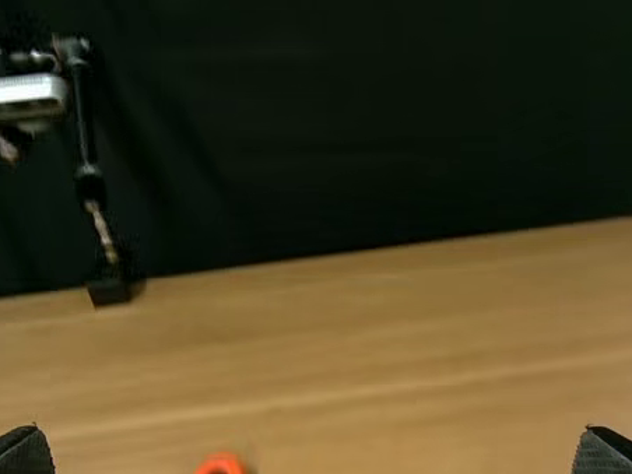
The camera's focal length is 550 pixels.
nearer to lens (the spot at (527,31) / the spot at (599,418)) - The spot at (599,418)
viewer distance to the spot at (536,435) - 17 inches
the spot at (404,49)-the spot at (133,248) closer to camera - The spot at (404,49)
depth at the spot at (424,133) - 29 inches
